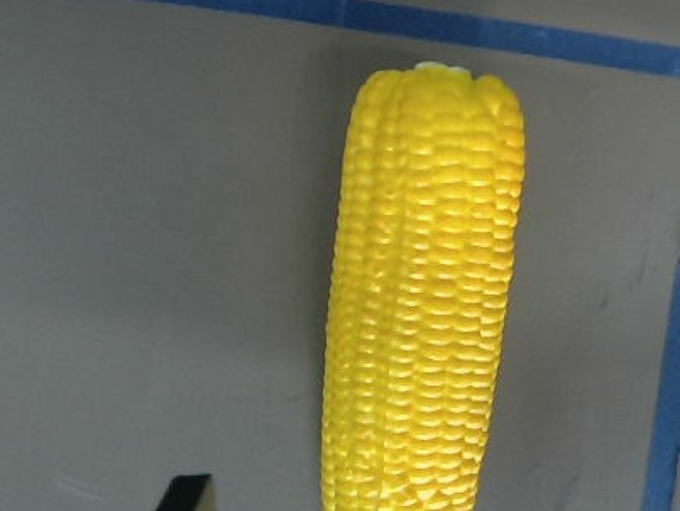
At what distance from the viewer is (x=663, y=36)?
239 mm

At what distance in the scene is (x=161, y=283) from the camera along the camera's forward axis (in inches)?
9.91

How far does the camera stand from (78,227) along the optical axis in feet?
0.824

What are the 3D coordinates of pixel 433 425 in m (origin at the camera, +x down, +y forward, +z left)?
(0.045, 0.208, -0.025)

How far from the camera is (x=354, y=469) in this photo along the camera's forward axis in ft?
0.705

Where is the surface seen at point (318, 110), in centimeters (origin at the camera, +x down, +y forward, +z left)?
(-4.6, 24.5, 0.7)

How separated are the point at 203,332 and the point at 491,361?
0.304 ft

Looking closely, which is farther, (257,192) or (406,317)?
(257,192)

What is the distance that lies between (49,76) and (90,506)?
0.446 ft

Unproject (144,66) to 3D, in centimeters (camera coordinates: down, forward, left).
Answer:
(-5.9, 24.6, 6.1)

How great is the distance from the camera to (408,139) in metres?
0.201

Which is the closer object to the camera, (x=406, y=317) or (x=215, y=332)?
(x=406, y=317)

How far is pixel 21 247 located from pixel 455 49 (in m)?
0.150

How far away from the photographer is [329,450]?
22.3 cm

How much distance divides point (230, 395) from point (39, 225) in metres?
0.080

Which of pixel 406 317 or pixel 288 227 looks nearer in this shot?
pixel 406 317

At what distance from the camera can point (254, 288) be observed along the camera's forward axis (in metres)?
0.251

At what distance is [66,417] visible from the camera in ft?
0.840

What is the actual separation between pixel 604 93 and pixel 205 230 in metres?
0.134

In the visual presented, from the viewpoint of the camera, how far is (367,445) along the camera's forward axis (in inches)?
8.37

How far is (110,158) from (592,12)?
15.9 centimetres
